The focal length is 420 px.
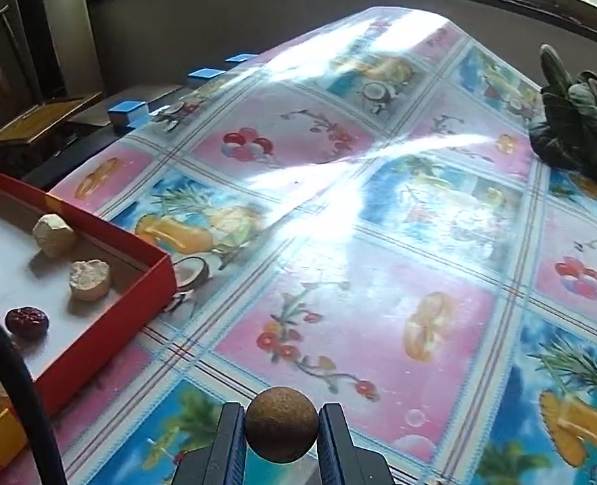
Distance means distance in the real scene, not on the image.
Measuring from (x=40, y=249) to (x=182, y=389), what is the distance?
0.555 feet

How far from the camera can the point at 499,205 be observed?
0.318 m

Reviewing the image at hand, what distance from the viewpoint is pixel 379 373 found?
0.202 m

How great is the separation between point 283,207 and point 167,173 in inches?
4.40

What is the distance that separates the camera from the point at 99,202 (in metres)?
0.323

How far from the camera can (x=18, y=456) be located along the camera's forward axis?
15.7 cm

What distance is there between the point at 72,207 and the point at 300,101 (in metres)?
0.238

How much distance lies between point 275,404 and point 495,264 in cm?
21.3

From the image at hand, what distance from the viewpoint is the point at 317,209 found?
0.312 meters

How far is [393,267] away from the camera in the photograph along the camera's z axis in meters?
0.262

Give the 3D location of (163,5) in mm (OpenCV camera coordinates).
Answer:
(-538, -1032, 1503)

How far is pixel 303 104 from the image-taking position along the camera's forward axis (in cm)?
39.9

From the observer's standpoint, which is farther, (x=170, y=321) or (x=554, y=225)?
(x=554, y=225)

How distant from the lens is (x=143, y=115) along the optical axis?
433 millimetres

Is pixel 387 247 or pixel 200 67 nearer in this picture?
pixel 387 247

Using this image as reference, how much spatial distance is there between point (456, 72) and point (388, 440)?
461 mm

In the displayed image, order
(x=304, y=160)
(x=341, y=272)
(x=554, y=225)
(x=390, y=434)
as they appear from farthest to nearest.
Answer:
1. (x=304, y=160)
2. (x=554, y=225)
3. (x=341, y=272)
4. (x=390, y=434)

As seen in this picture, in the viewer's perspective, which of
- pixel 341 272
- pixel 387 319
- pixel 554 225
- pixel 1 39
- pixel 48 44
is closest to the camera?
pixel 387 319

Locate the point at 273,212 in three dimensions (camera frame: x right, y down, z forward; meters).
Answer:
(-0.018, -0.022, 0.309)

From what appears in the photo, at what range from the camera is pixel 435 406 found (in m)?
0.187

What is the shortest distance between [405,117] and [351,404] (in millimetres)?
321

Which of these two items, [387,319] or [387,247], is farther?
[387,247]

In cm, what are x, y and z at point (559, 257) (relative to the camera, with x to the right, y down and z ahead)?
(19.7, 0.3, 27.2)
